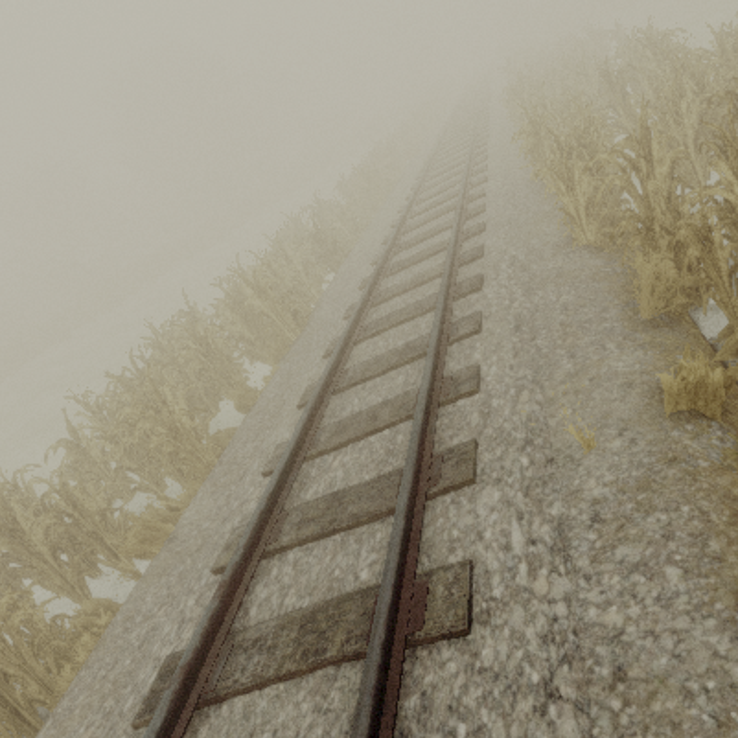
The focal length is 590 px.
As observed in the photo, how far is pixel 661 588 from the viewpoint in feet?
10.3

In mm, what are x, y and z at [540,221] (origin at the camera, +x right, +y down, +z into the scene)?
(2764, -2385, 8983)

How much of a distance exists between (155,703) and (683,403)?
4222mm

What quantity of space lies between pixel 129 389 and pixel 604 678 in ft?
28.4

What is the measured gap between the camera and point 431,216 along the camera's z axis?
1230 cm

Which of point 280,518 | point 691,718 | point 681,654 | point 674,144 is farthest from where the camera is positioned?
point 674,144

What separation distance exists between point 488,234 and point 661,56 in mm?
6283

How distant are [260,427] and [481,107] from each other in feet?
73.0

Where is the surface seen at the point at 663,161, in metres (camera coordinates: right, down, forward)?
(3.55, -2.51, 6.47)

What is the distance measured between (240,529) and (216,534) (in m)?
0.52

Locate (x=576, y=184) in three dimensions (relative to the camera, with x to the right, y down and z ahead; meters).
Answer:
(2.68, -2.38, 7.08)

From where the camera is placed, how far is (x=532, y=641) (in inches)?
127

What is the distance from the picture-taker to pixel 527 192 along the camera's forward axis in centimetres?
1077

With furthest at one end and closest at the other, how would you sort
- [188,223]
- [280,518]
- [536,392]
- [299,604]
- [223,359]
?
[188,223], [223,359], [280,518], [536,392], [299,604]

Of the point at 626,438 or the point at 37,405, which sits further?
the point at 37,405

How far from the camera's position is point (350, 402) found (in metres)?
6.88

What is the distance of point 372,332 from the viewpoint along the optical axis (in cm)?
824

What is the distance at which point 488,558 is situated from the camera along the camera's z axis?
3811 millimetres

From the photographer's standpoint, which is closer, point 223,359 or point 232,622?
point 232,622

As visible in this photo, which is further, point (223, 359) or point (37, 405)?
point (37, 405)

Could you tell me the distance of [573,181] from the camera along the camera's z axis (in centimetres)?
720
